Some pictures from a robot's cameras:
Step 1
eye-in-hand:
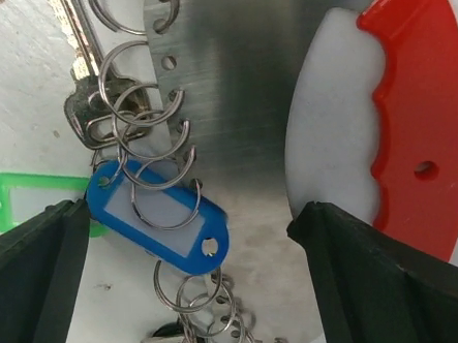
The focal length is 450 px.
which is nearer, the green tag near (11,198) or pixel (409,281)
pixel (409,281)
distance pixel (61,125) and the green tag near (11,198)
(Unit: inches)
about 1.4 inches
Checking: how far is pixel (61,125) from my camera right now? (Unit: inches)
about 5.4 inches
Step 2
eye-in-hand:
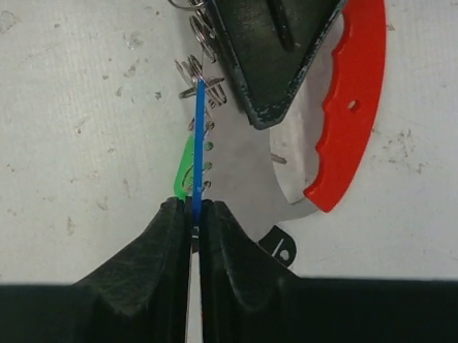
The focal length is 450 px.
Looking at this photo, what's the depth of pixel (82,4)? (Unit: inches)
about 9.5 inches
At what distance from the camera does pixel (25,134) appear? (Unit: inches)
about 9.9 inches
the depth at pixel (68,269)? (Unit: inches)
about 10.4 inches
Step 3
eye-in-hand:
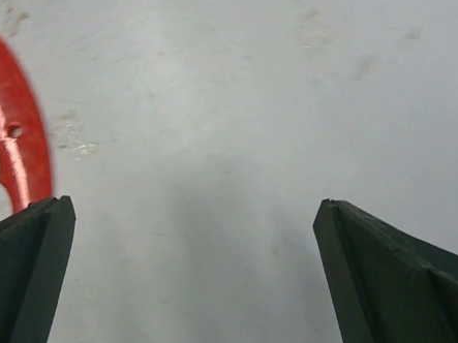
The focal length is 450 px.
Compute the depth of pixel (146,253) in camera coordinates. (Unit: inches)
about 9.3 inches
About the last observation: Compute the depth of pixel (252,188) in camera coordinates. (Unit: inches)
about 9.5 inches
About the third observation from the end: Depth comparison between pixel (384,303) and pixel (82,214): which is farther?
pixel (82,214)
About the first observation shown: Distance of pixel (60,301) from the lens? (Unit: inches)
about 4.8 inches
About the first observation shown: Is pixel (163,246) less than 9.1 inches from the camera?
yes
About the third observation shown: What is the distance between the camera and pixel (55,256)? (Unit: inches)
about 5.2 inches
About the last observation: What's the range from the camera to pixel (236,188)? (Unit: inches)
about 9.5 inches
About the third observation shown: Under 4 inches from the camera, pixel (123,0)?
no
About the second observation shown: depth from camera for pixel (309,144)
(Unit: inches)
about 10.1 inches
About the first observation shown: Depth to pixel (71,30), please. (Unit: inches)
about 4.8 inches
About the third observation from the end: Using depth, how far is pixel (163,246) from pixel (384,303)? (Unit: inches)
about 3.0 inches
